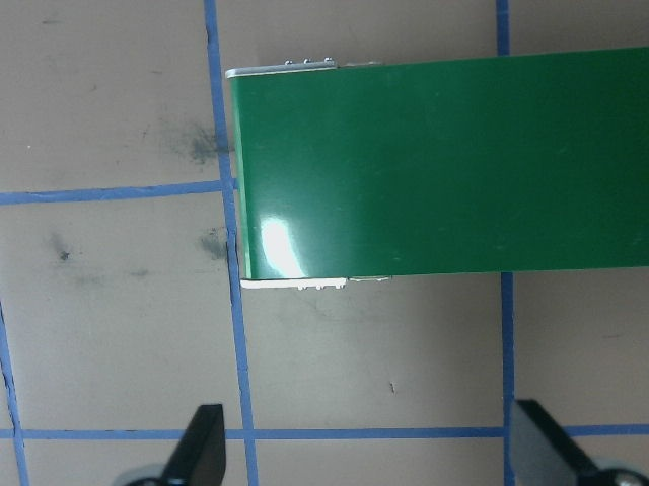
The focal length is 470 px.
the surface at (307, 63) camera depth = 13.1 in
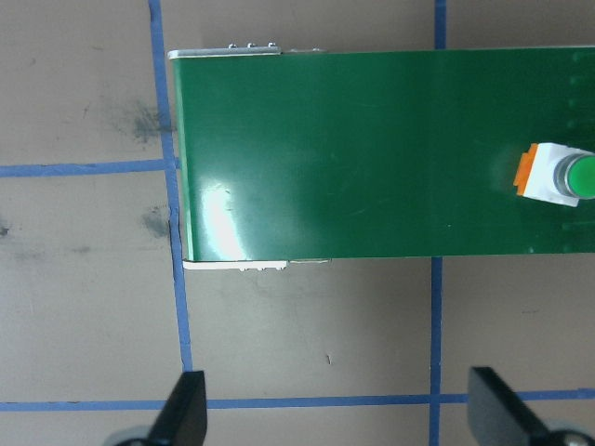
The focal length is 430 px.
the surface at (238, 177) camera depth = 12.7 in
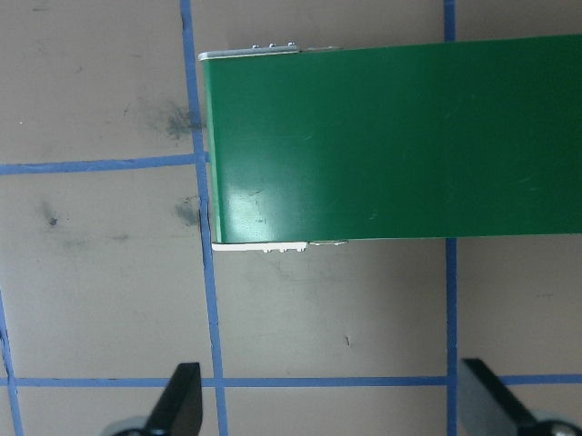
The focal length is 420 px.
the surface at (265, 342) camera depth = 17.2 in
